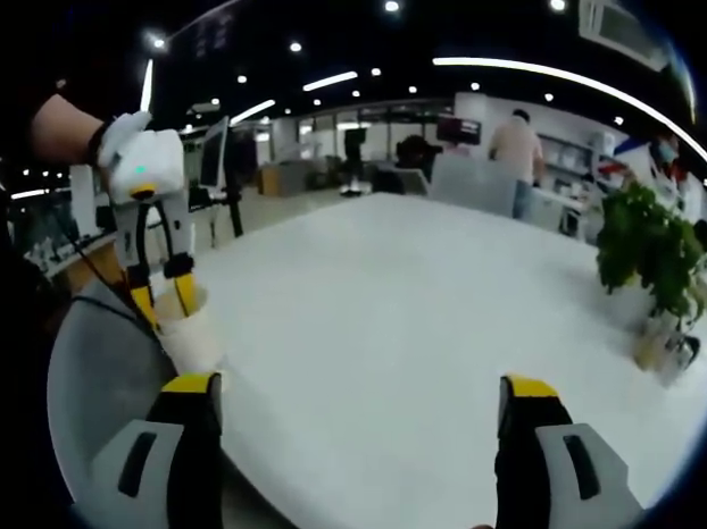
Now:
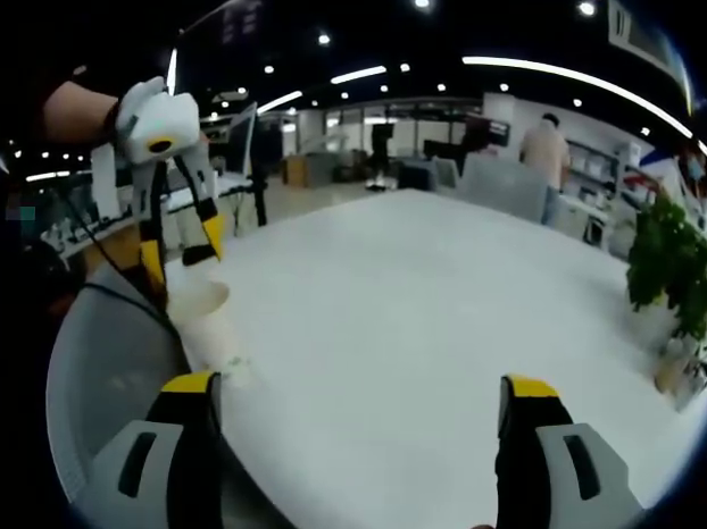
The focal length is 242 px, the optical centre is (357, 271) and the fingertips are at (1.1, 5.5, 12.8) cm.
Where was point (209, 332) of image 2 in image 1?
[193, 335]
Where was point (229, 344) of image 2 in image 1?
[213, 347]
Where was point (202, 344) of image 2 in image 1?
[188, 347]
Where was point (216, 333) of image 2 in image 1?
[200, 336]
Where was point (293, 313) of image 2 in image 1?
[272, 318]
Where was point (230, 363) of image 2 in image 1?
[217, 368]
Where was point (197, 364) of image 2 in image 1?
[185, 371]
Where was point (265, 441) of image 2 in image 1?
[255, 440]
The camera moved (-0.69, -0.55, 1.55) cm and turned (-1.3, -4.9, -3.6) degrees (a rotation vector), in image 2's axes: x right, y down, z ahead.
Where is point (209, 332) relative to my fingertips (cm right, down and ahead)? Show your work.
Match in image 1: (193, 335)
Lens distortion: too large to triangulate
Estimated depth ≈ 18.8 cm
Right of the camera ≈ -13.6 cm
Down from the camera ≈ 5.6 cm
From the fingertips = (right, down, depth) - fingertips = (-13.6, 5.6, 18.8) - (1.1, 5.5, 12.8) = (-14.7, 0.1, 6.0) cm
Between the fingers? no
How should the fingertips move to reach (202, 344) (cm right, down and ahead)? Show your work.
Match in image 1: (188, 347)
Lens distortion: too large to triangulate
Estimated depth ≈ 19.2 cm
Right of the camera ≈ -15.0 cm
Down from the camera ≈ 7.1 cm
From the fingertips = (right, down, depth) - fingertips = (-15.0, 7.1, 19.2) - (1.1, 5.5, 12.8) = (-16.1, 1.6, 6.4) cm
Between the fingers? no
